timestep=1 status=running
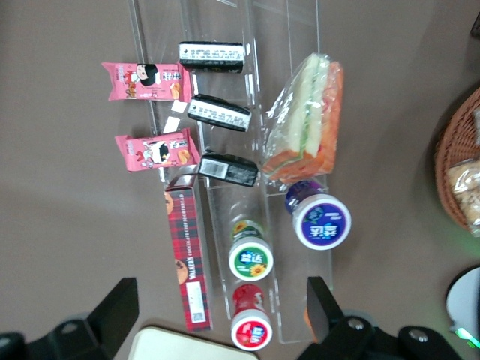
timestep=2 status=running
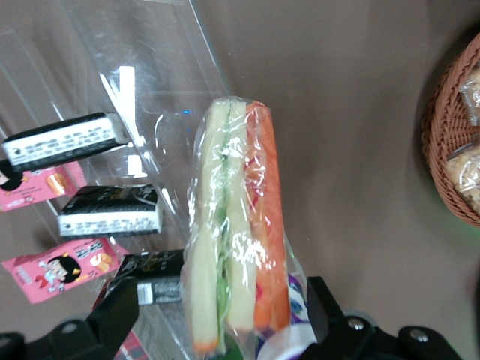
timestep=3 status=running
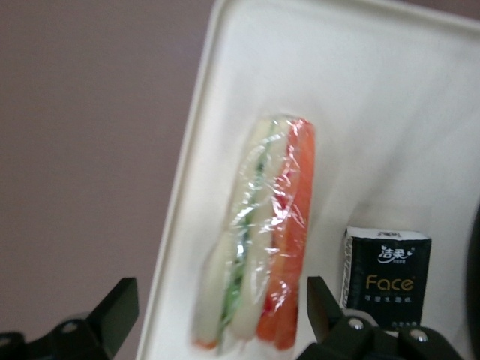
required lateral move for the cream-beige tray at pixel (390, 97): right
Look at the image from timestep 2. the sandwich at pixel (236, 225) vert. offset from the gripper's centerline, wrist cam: up 30 mm
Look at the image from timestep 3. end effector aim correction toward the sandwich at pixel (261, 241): right 22 mm; up 10 mm
